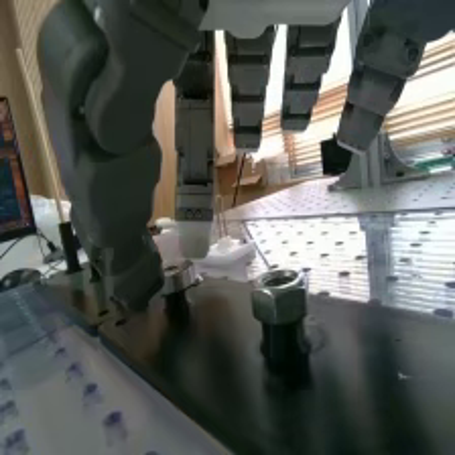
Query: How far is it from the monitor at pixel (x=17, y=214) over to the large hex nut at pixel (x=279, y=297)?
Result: Around 39 inches.
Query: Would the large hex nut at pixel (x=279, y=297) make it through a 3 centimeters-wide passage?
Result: Yes.
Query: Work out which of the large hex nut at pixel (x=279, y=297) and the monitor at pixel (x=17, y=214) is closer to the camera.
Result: The large hex nut.
